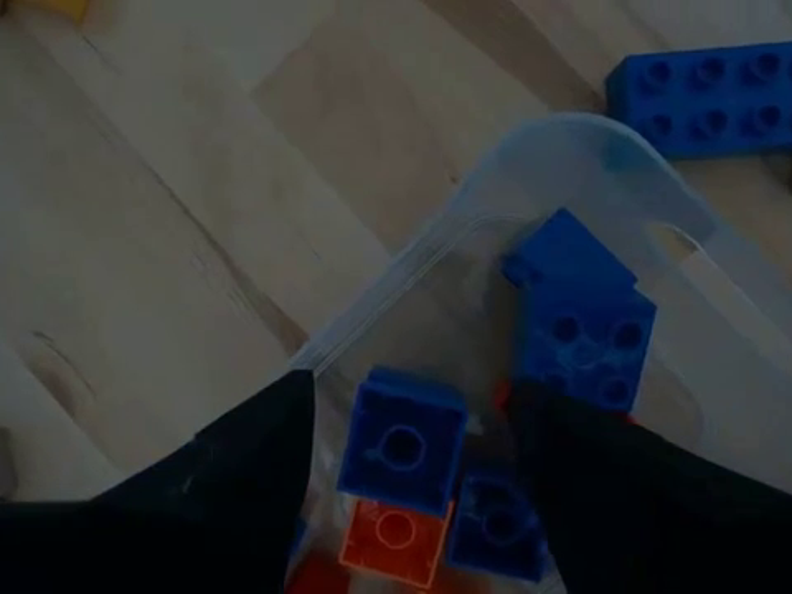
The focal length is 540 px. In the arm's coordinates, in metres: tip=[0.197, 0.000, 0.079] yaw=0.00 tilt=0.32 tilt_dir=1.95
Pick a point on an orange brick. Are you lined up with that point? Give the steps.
Orange brick: at (393, 537)
Spot straight below the gripper: (425, 335)
Error right in the picture ≈ -0.009 m
Error up in the picture ≈ -0.064 m
Picture right, in the arm's axes = (cos(yaw), sin(yaw)) = (cos(0.00), sin(0.00)) = (1.000, 0.000)
Picture up, in the arm's axes = (-sin(yaw), cos(yaw)) = (0.000, 1.000)
Move = error right × picture right + error up × picture up = -0.009 × (1.000, 0.000) + (-0.064) × (0.000, 1.000) = (-0.009, -0.064) m
New position = tip + move = (0.197, 0.000) + (-0.009, -0.064) = (0.188, -0.064) m
Distance to move = √((-0.009)² + (-0.064)²) = 0.065 m
Lined up (within 0.02 m)? 0.065 ≥ 0.02, so no
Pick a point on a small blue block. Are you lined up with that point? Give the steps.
Small blue block: at (408, 411)
Spot straight below the gripper: (425, 335)
Error right in the picture ≈ -0.004 m
Error up in the picture ≈ -0.016 m
Picture right, in the arm's axes = (cos(yaw), sin(yaw)) = (cos(0.00), sin(0.00)) = (1.000, 0.000)
Picture up, in the arm's axes = (-sin(yaw), cos(yaw)) = (0.000, 1.000)
Move = error right × picture right + error up × picture up = -0.004 × (1.000, 0.000) + (-0.016) × (0.000, 1.000) = (-0.004, -0.016) m
New position = tip + move = (0.197, 0.000) + (-0.004, -0.016) = (0.193, -0.016) m
Distance to move = √((-0.004)² + (-0.016)²) = 0.016 m
Lined up (within 0.02 m)? 0.016 < 0.02, so yes
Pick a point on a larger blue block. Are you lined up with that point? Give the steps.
Larger blue block: at (720, 101)
Spot straight below the gripper: (425, 335)
Error right in the picture ≈ 0.094 m
Error up in the picture ≈ 0.079 m
Picture right, in the arm's axes = (cos(yaw), sin(yaw)) = (cos(0.00), sin(0.00)) = (1.000, 0.000)
Picture up, in the arm's axes = (-sin(yaw), cos(yaw)) = (0.000, 1.000)
Move = error right × picture right + error up × picture up = 0.094 × (1.000, 0.000) + 0.079 × (0.000, 1.000) = (0.094, 0.079) m
New position = tip + move = (0.197, 0.000) + (0.094, 0.079) = (0.291, 0.079) m
Distance to move = √(0.094² + 0.079²) = 0.123 m
Lined up (within 0.02 m)? 0.123 ≥ 0.02, so no
